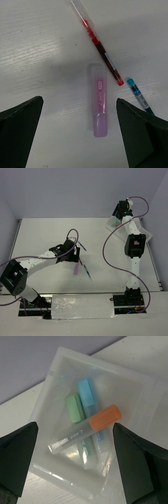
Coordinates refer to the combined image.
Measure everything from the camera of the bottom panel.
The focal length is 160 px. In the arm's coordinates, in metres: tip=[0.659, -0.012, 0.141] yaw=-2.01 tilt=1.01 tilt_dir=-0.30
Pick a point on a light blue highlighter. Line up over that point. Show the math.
Light blue highlighter: at (87, 393)
Spot straight below the gripper: (89, 426)
Offset right in the picture ≈ -0.005 m
Offset up in the picture ≈ 0.050 m
Picture right, in the arm's axes = (cos(yaw), sin(yaw)) = (cos(-2.01), sin(-2.01)) = (-0.425, -0.905)
Picture up, in the arm's axes = (-sin(yaw), cos(yaw)) = (0.905, -0.425)
Move = offset right · picture right + offset up · picture up = -0.005 · (-0.425, -0.905) + 0.050 · (0.905, -0.425) = (0.047, -0.017) m
Target = tip + move = (0.659, -0.012) + (0.047, -0.017) = (0.706, -0.029) m
Length of the move = √(0.047² + (-0.017)²) = 0.050 m
Lined up already (within 0.02 m)? 0.050 ≥ 0.02, so no
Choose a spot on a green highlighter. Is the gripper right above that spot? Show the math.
Green highlighter: at (74, 408)
Spot straight below the gripper: (89, 426)
Offset right in the picture ≈ -0.025 m
Offset up in the picture ≈ 0.027 m
Picture right, in the arm's axes = (cos(yaw), sin(yaw)) = (cos(-2.01), sin(-2.01)) = (-0.425, -0.905)
Picture up, in the arm's axes = (-sin(yaw), cos(yaw)) = (0.905, -0.425)
Move = offset right · picture right + offset up · picture up = -0.025 · (-0.425, -0.905) + 0.027 · (0.905, -0.425) = (0.035, 0.011) m
Target = tip + move = (0.659, -0.012) + (0.035, 0.011) = (0.694, -0.001) m
Length of the move = √(0.035² + 0.011²) = 0.037 m
Lined up (within 0.02 m)? 0.037 ≥ 0.02, so no
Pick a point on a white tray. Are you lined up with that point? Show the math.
White tray: at (57, 355)
Spot straight below the gripper: (89, 426)
Offset right in the picture ≈ -0.031 m
Offset up in the picture ≈ 0.086 m
Picture right, in the arm's axes = (cos(yaw), sin(yaw)) = (cos(-2.01), sin(-2.01)) = (-0.425, -0.905)
Picture up, in the arm's axes = (-sin(yaw), cos(yaw)) = (0.905, -0.425)
Move = offset right · picture right + offset up · picture up = -0.031 · (-0.425, -0.905) + 0.086 · (0.905, -0.425) = (0.091, -0.008) m
Target = tip + move = (0.659, -0.012) + (0.091, -0.008) = (0.750, -0.020) m
Length of the move = √(0.091² + (-0.008)²) = 0.091 m
Lined up (within 0.02 m)? 0.091 ≥ 0.02, so no
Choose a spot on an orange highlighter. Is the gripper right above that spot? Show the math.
Orange highlighter: at (106, 417)
Spot straight below the gripper: (89, 426)
Offset right in the picture ≈ 0.024 m
Offset up in the picture ≈ 0.012 m
Picture right, in the arm's axes = (cos(yaw), sin(yaw)) = (cos(-2.01), sin(-2.01)) = (-0.425, -0.905)
Picture up, in the arm's axes = (-sin(yaw), cos(yaw)) = (0.905, -0.425)
Move = offset right · picture right + offset up · picture up = 0.024 · (-0.425, -0.905) + 0.012 · (0.905, -0.425) = (0.001, -0.027) m
Target = tip + move = (0.659, -0.012) + (0.001, -0.027) = (0.660, -0.039) m
Length of the move = √(0.001² + (-0.027)²) = 0.027 m
Lined up (within 0.02 m)? 0.027 ≥ 0.02, so no
